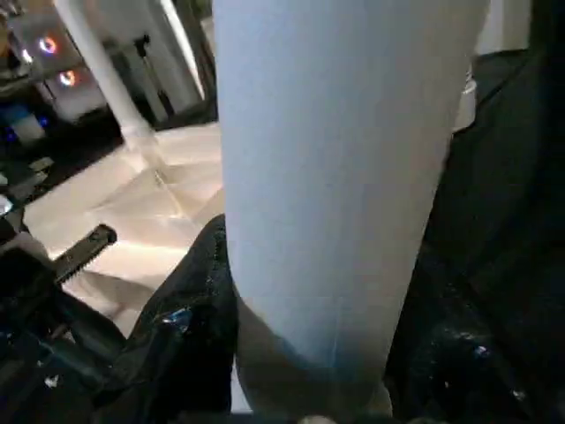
From the camera, how far is the leg located at (335, 177), in centimeters? Leave out the unit.

5.1

I want to know how far the point at (290, 274) is from the camera. In centimeters, please. Leave out the unit.

6.0

Is the point at (334, 389) set back farther from the camera than the point at (322, 26)?

yes

distance camera the point at (332, 318)
In centimeters, please. Leave out the unit.

6.3

